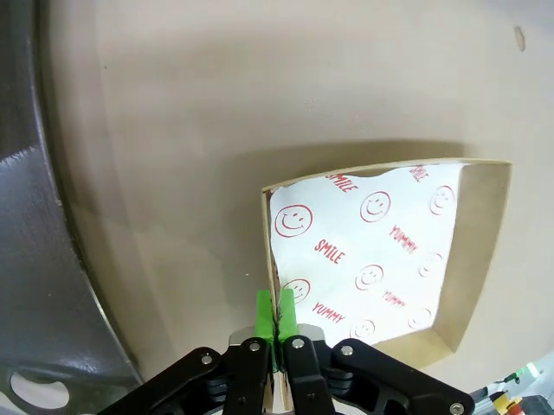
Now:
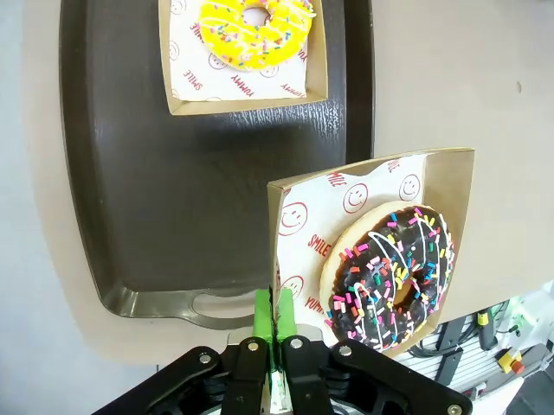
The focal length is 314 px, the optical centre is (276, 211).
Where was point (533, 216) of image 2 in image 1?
[539, 285]
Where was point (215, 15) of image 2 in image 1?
out of view
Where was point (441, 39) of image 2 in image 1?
out of view
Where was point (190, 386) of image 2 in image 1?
on the gripper
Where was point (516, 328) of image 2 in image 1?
[514, 376]
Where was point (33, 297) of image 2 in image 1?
out of view
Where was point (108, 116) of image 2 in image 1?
out of view
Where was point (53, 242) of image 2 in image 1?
out of view
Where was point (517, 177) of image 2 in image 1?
[511, 230]
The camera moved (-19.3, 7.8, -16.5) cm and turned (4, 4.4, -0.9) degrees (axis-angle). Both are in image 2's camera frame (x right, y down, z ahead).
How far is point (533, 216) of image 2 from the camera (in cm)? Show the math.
Match in image 1: (539, 285)
Lens distortion: too large to triangulate
Estimated depth ≈ 38.5 cm
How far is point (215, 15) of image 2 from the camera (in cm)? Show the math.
Match in image 1: out of view, so can't triangulate
Estimated depth ≈ 21.1 cm
